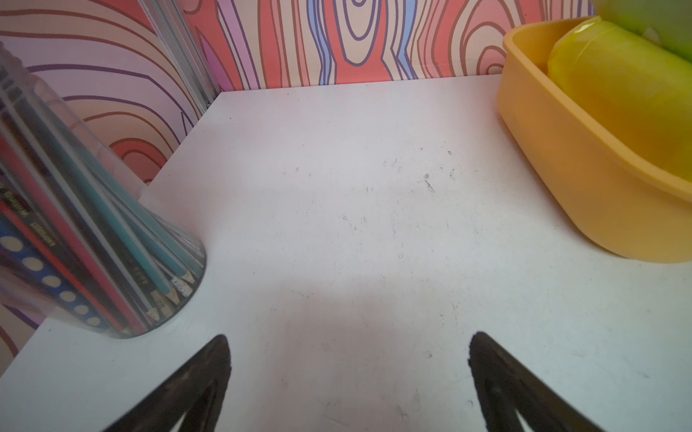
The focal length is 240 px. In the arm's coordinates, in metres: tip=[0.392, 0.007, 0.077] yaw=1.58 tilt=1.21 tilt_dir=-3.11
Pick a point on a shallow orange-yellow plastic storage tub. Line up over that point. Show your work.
Shallow orange-yellow plastic storage tub: at (625, 201)
Spot straight below the gripper: (355, 381)
Gap right in the image ≈ 0.163 m
Gap up in the image ≈ 0.072 m
Image right, in the arm's axes = (cos(yaw), sin(yaw)) = (cos(1.58), sin(1.58)) = (-0.009, 1.000)
Image up, in the arm's axes = (-sin(yaw), cos(yaw)) = (-1.000, -0.009)
Move = gap right × image right + gap up × image up = 0.163 × (-0.009, 1.000) + 0.072 × (-1.000, -0.009) = (-0.073, 0.162) m
Goal = tip + move = (0.392, 0.007) + (-0.073, 0.162) = (0.319, 0.169) m
Distance to move = √((-0.073)² + 0.162²) = 0.178 m
Lined up to begin with (within 0.02 m)? 0.178 ≥ 0.02, so no
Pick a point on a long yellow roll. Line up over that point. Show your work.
Long yellow roll: at (625, 80)
Spot straight below the gripper: (355, 381)
Gap right in the image ≈ 0.181 m
Gap up in the image ≈ 0.135 m
Image right, in the arm's axes = (cos(yaw), sin(yaw)) = (cos(1.58), sin(1.58)) = (-0.009, 1.000)
Image up, in the arm's axes = (-sin(yaw), cos(yaw)) = (-1.000, -0.009)
Move = gap right × image right + gap up × image up = 0.181 × (-0.009, 1.000) + 0.135 × (-1.000, -0.009) = (-0.137, 0.180) m
Goal = tip + move = (0.392, 0.007) + (-0.137, 0.180) = (0.255, 0.187) m
Distance to move = √((-0.137)² + 0.180²) = 0.226 m
Lined up to begin with (within 0.02 m)? 0.226 ≥ 0.02, so no
